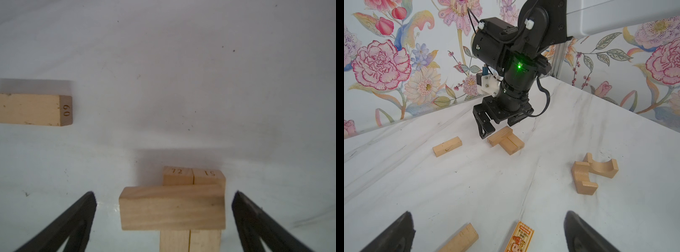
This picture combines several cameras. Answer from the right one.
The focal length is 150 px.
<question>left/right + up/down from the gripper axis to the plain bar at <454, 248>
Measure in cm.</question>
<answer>Left: 5.3 centimeters, down: 17.6 centimeters</answer>
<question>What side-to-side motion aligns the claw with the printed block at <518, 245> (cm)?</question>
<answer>Right: 4.8 centimeters</answer>
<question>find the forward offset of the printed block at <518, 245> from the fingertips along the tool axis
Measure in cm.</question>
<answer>8.1 centimeters</answer>
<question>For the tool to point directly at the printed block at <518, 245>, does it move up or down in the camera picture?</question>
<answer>Down</answer>
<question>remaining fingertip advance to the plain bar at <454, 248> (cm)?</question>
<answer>8.2 centimeters</answer>
